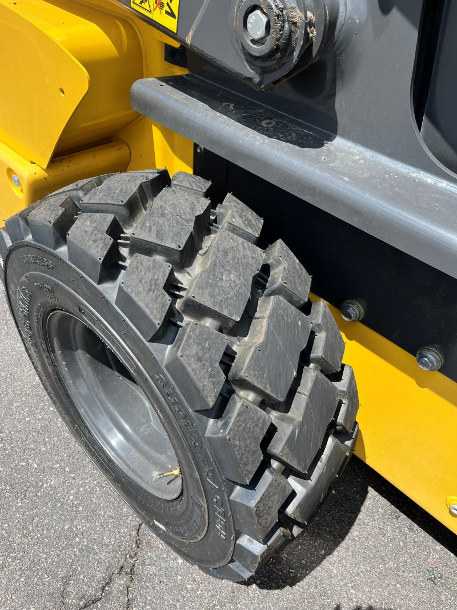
1. I'm trying to figure out if the black wheel rim @ (112,405) or the tire sidewall @ (191,447) is closer to the camera. Which? Answer in a sentence.
Looking at the black wheel rim @ (112,405) and the tire sidewall @ (191,447), what sits nearer the lens is the tire sidewall.
2. How far does the camera sit from point (187,356)? Answer in a sentence.
Point (187,356) sits 113 cm from the camera.
3. is point (140,324) further away than 60 cm from cam
Return a boolean.
true
4. Checking: how far is point (157,1) from my camera right now? Answer in a sentence.
From where the picture was taken, point (157,1) is about 119 cm away.
